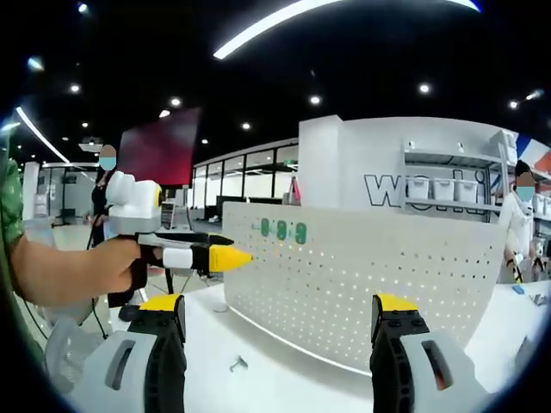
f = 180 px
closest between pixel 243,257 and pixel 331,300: Pixel 243,257.
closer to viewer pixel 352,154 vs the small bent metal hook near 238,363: The small bent metal hook near 238,363.
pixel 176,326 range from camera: 0.07 meters.
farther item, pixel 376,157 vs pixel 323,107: Pixel 323,107.
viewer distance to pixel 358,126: 2.51 meters.
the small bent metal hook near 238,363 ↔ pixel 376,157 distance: 2.84 meters.
